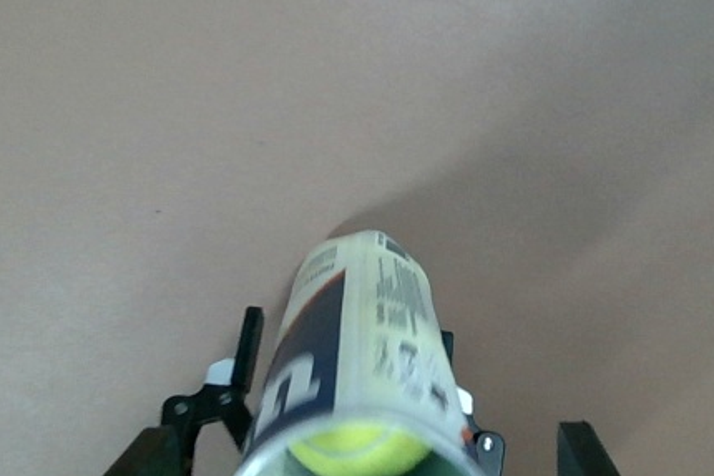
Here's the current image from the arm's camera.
What's the planar correction from the current tool axis to the tube at (359, 332)?
Answer: For a straight-on approach to the tube at (359, 332), shift the end effector 0.008 metres to the left and 0.003 metres up.
Work out how the tool tip must move in its own frame to touch the yellow-green tennis ball at (359, 451).
Answer: Relative to the jaws and in their own frame, the yellow-green tennis ball at (359, 451) is 0.009 metres to the left, 0.048 metres down and 0.081 metres forward.
How far is the tube at (359, 332) in front of your fingers, counting only the gripper's forward direction?
Answer: The axial distance from the jaws to the tube at (359, 332) is 0.074 metres.
